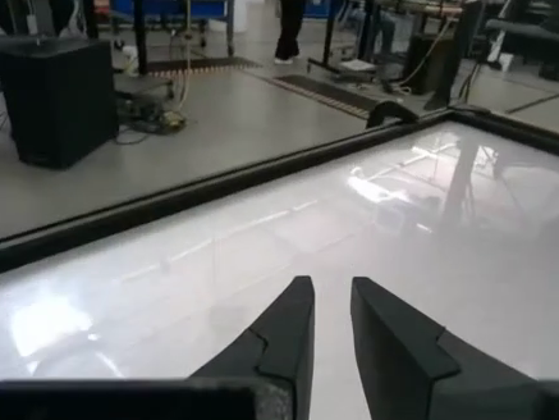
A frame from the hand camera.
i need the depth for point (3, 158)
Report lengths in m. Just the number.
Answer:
2.320
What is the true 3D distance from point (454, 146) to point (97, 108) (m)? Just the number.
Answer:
2.346
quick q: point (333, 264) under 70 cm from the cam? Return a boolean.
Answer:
true
